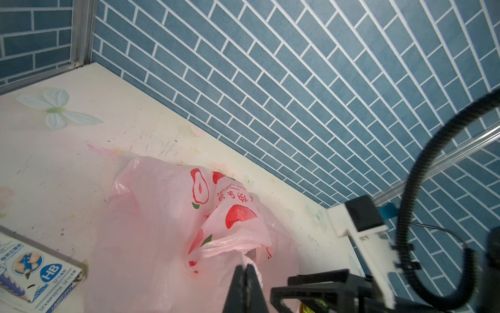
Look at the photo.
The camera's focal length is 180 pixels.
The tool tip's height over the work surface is 24 cm.
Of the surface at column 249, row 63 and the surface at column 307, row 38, the surface at column 307, row 38 is higher.
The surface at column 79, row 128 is 0 cm above the work surface.
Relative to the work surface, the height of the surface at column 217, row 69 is 18 cm.
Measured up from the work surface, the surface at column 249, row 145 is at 3 cm.
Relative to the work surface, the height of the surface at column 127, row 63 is 3 cm.
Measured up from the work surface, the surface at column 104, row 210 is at 0 cm.
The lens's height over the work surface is 32 cm.
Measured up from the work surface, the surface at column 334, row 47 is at 41 cm.
